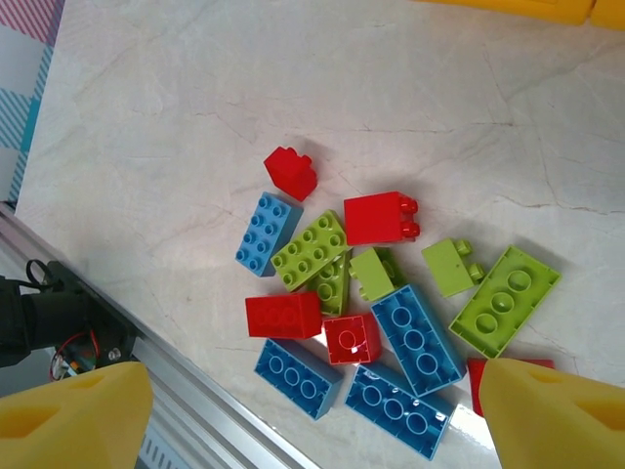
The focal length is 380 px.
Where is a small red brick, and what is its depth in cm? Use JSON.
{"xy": [291, 171], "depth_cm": 28.5}
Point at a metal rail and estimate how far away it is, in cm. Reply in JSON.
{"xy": [195, 410], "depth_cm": 36.7}
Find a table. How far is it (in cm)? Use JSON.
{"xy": [146, 117], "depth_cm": 43.2}
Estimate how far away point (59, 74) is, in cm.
54.2
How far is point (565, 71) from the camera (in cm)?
22.6
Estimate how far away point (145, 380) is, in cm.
9.2
